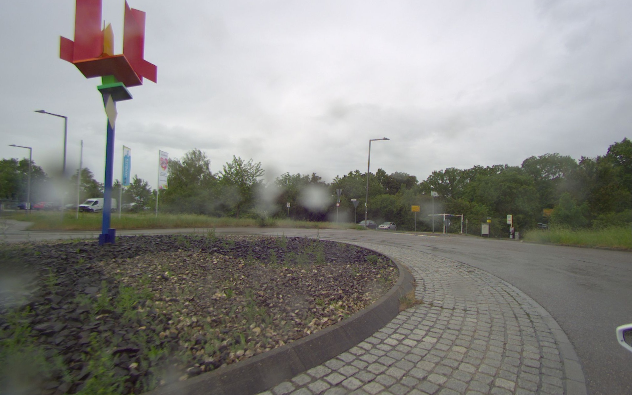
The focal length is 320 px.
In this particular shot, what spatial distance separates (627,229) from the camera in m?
13.6

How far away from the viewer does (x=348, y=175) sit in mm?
77073

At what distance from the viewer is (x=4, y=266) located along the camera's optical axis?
18.6 feet

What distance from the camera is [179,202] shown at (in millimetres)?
49305

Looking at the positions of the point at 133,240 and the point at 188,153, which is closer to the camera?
the point at 133,240

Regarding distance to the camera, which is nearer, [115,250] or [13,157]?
[115,250]

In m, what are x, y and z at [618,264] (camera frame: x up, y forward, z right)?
(-1.61, 8.38, 7.77)

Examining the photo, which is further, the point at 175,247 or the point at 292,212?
the point at 292,212

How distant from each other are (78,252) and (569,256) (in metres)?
12.7

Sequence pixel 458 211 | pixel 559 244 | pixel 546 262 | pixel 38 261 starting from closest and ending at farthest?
pixel 38 261 < pixel 546 262 < pixel 559 244 < pixel 458 211

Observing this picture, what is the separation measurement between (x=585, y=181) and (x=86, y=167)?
69.2 meters

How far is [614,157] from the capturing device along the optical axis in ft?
143

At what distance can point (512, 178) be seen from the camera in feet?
232

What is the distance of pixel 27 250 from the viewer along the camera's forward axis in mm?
7114

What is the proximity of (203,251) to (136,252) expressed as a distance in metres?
1.36

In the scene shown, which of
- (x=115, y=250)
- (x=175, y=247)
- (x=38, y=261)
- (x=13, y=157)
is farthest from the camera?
(x=13, y=157)

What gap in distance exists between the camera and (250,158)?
37.2 meters

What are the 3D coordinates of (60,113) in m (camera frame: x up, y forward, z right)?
(6.30, 24.58, -19.54)

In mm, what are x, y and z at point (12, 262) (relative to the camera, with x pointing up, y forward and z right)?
(-1106, 5990, -5650)

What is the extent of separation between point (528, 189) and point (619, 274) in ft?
247

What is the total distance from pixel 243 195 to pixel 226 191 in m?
2.39

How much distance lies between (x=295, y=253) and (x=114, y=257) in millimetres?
3790

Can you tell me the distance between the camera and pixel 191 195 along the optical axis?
49651mm
